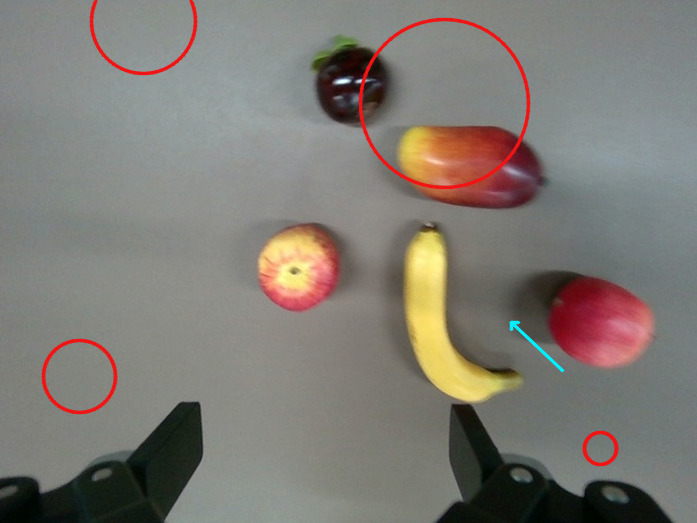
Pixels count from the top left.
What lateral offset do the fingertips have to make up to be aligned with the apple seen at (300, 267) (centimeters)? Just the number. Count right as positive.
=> -3.4
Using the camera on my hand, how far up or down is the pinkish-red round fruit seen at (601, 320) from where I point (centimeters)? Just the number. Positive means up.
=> 0.1
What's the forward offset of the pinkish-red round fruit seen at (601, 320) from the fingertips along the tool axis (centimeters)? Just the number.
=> 18.4
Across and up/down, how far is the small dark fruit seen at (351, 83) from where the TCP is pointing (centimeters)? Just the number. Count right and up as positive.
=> (0.9, 19.0)
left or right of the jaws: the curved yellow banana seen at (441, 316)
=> right
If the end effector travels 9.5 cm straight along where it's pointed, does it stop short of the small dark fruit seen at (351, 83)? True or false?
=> True
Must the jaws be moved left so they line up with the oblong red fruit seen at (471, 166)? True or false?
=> False
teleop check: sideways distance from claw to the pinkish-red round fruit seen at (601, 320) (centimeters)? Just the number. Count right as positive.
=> 21.7
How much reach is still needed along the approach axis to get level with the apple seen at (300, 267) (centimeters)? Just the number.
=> 19.5
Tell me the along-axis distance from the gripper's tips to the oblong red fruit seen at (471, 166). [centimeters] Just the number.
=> 17.9
